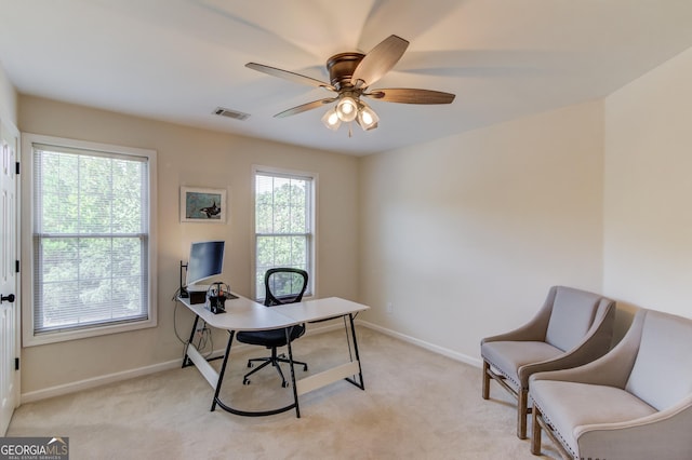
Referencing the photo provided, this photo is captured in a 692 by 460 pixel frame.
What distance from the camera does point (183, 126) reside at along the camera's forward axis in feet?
10.9

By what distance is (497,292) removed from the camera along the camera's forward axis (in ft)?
10.5

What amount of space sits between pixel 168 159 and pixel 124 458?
8.33 ft

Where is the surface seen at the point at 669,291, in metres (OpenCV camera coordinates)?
(2.08, 0.39, 2.03)

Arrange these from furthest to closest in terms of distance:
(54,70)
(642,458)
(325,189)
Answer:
1. (325,189)
2. (54,70)
3. (642,458)

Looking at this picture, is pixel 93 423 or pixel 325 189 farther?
pixel 325 189

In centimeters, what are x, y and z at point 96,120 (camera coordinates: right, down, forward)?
(-226, -100, 286)

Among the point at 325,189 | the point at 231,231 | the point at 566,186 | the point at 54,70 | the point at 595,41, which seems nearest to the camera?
the point at 595,41

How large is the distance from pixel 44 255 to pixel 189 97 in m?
1.81

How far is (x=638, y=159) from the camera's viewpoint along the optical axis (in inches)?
88.6

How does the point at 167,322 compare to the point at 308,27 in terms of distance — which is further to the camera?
the point at 167,322

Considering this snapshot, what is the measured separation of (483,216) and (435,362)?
1.65 metres

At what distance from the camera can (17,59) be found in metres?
2.03

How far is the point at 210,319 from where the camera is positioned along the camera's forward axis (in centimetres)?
246

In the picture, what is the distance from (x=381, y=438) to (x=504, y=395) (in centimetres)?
123

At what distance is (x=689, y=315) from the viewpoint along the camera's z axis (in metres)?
1.88

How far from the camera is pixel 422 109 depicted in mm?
2838

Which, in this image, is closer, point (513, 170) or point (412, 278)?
point (513, 170)

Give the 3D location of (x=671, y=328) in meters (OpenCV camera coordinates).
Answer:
(1.81, 0.55, 1.75)

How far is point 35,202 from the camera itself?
260 cm

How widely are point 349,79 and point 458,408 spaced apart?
2572 mm

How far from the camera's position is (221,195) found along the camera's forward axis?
3564 millimetres

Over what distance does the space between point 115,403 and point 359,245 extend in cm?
330
